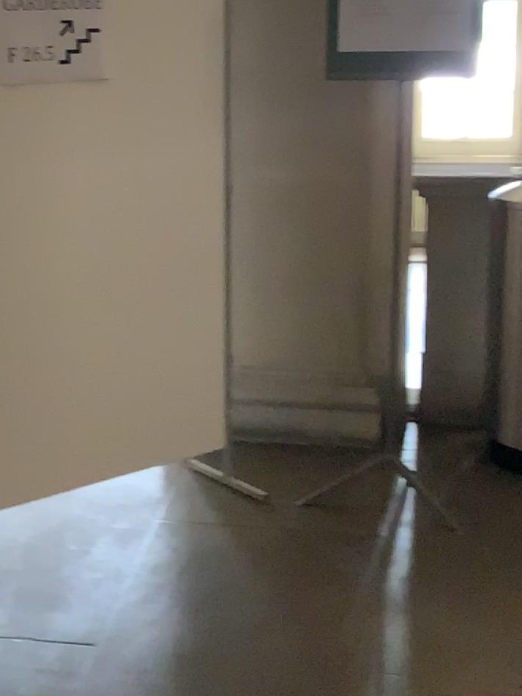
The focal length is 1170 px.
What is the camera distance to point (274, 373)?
464 cm

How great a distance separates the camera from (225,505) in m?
4.02

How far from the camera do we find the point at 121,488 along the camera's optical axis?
4.09 meters

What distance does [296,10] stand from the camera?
4.28 metres

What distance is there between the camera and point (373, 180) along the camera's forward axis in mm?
4428

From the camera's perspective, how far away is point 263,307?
4.59m

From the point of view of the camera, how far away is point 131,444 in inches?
153

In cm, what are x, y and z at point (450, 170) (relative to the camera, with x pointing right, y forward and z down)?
(80, 499, -75)

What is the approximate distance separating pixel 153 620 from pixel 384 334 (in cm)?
174

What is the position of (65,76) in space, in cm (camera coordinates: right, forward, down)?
(-58, 343, -81)

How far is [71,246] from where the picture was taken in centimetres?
358

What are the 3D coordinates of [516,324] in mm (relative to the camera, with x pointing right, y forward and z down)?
(896, 4231, -89)

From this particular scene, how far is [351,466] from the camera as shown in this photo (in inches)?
173
